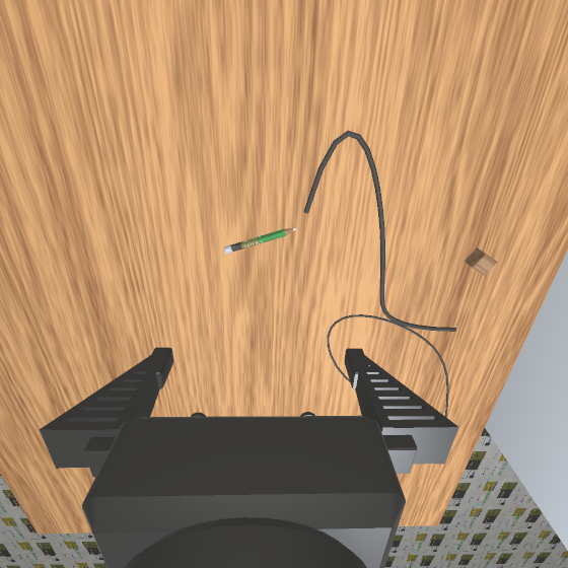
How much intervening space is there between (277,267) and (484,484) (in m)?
2.38

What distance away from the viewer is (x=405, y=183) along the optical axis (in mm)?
372

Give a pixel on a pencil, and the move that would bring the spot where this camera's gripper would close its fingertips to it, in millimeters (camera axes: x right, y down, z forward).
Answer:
(258, 240), offset (-19, -87, 230)

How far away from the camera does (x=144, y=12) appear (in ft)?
0.96

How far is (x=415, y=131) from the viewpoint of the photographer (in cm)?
34.7

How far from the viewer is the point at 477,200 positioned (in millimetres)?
384

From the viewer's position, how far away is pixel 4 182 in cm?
35.8

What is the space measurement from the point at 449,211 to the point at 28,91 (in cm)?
46.8

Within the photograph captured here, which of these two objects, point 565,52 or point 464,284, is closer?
point 565,52

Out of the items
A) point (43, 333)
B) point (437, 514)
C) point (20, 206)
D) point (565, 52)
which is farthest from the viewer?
point (437, 514)

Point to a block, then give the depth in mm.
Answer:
[481,262], 398 mm

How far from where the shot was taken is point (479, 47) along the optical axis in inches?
12.37

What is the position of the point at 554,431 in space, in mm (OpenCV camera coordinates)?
(617, 337, 740)

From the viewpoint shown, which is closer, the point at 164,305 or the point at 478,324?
the point at 164,305

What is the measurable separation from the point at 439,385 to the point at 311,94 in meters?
0.47

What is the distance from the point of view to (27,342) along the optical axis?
46.0 centimetres

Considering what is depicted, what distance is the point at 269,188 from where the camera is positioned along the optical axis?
0.37 meters

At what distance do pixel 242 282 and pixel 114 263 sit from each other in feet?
0.53

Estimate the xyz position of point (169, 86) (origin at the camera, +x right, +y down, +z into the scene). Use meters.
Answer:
(-0.113, -0.196, 0.321)
